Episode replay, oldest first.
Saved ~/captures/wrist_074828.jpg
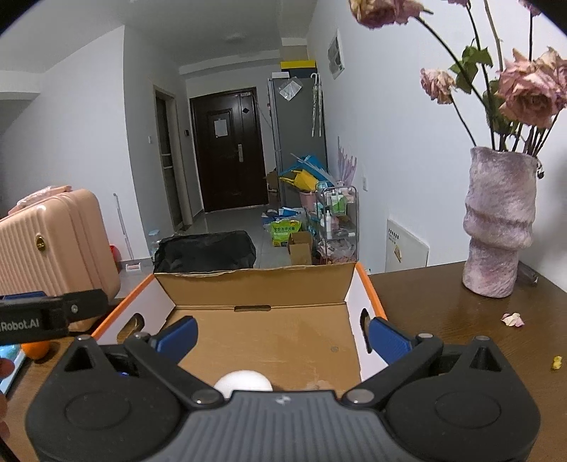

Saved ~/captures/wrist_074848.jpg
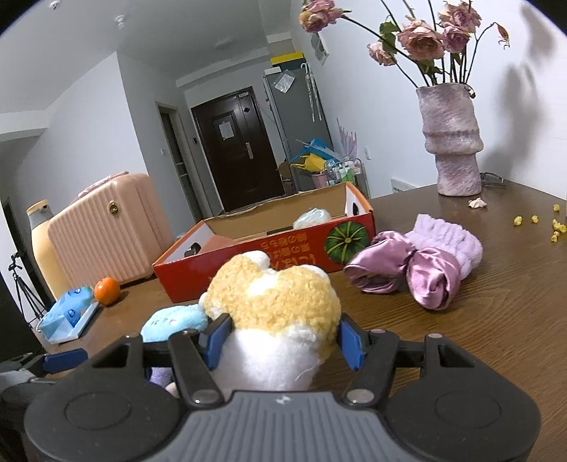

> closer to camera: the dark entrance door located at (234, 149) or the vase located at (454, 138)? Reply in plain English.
It's the vase.
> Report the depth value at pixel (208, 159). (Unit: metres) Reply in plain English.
Its depth is about 4.48 m.
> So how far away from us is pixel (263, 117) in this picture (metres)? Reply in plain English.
Around 4.24 m.
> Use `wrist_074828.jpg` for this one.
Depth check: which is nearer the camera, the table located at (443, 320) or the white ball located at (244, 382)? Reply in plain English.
Pretty sure it's the white ball.
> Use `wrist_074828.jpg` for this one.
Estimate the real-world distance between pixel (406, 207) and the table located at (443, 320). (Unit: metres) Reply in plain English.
My estimate is 0.91 m.
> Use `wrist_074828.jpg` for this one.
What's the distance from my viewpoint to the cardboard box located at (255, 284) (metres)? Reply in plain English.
The camera is 0.39 m from the cardboard box located at (255, 284).
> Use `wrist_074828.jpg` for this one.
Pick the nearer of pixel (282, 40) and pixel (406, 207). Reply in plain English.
Pixel (406, 207) is closer.
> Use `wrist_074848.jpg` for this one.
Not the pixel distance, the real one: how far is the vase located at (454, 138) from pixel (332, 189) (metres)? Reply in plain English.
Roughly 0.28 m.
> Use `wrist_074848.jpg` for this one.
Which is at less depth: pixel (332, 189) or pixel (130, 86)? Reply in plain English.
Pixel (332, 189) is closest.
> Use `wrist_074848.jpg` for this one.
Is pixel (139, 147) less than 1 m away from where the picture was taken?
No
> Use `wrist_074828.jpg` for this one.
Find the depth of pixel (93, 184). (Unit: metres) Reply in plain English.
It's about 2.17 m away.
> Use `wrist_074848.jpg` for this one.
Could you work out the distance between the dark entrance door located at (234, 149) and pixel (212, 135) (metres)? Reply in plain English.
Somewhere around 0.49 m.
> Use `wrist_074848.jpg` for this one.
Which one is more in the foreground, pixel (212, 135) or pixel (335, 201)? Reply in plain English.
Closer: pixel (335, 201)
